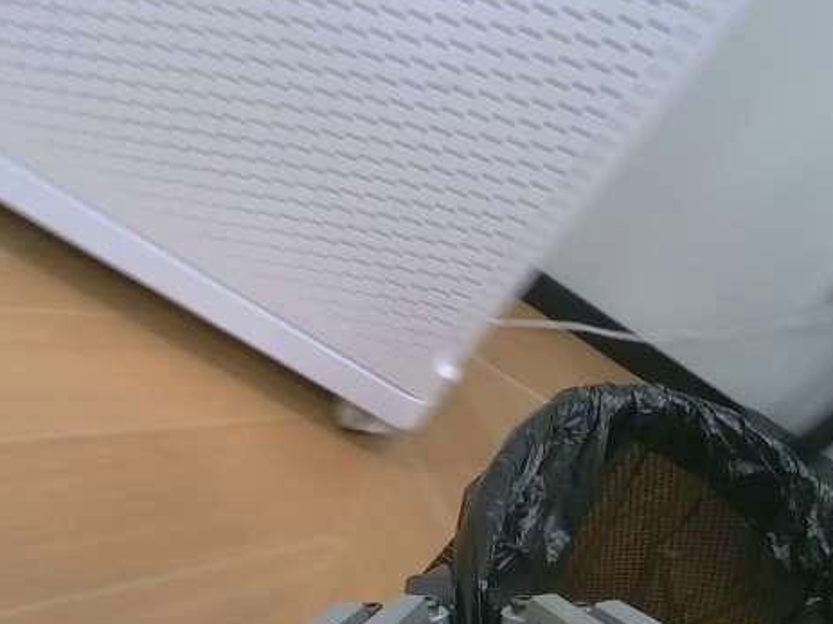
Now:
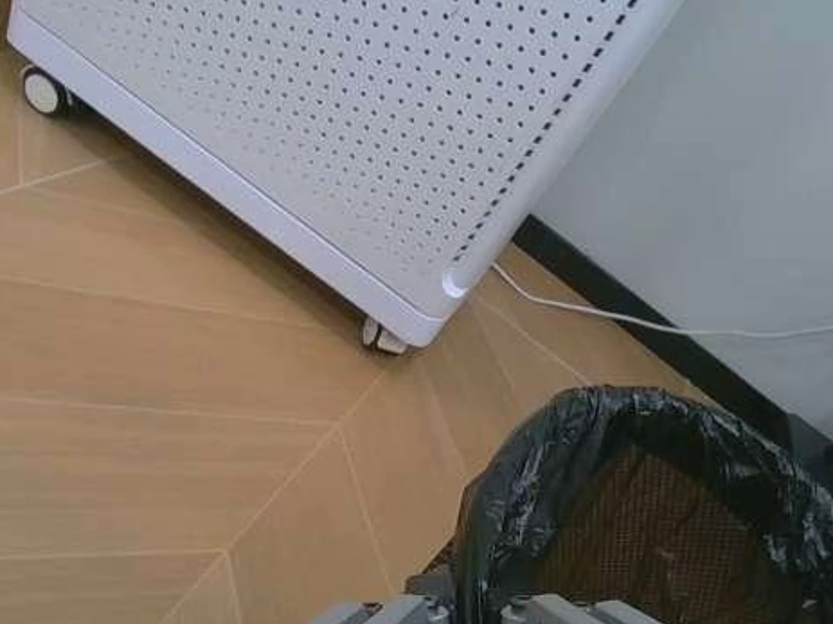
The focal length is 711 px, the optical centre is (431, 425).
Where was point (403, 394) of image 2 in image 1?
[395, 477]
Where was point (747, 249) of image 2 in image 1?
[698, 251]
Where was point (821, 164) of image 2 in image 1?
[769, 165]
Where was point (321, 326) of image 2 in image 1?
[295, 414]
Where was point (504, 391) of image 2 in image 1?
[488, 443]
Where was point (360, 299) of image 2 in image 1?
[342, 387]
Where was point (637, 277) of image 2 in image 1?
[589, 286]
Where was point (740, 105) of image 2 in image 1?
[687, 109]
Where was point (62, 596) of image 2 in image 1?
out of view
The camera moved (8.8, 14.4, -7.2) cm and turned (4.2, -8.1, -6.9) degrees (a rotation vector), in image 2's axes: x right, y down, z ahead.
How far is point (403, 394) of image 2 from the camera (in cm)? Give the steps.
Same point in image 1: (395, 477)
Lens distortion: small
With the camera's turn undone = (395, 477) rotated by (-4.2, 8.1, 6.9) degrees = (486, 531)
Parallax in y = 531 - 394 = 137 px
Pixels from centre = 531 - 425 = 106 px
Depth = (focal length * move down - pixels from centre * move ahead) / parallax = (711 * 14.4 - 106 * (-7.2)) / 137 = (10238.4 - (-763.2)) / 137 = 11001.6 / 137 = 80.3 cm
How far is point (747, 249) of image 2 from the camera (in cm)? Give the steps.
Same point in image 1: (698, 251)
Lens distortion: small
With the camera's turn undone = (698, 251) rotated by (-4.2, 8.1, 6.9) degrees = (832, 337)
Parallax in y = 337 - 249 = 88 px
Pixels from centre = 337 - 425 = -88 px
Depth = (focal length * move down - pixels from centre * move ahead) / parallax = (711 * 14.4 - (-88) * (-7.2)) / 88 = (10238.4 - 633.6) / 88 = 9604.8 / 88 = 109.1 cm
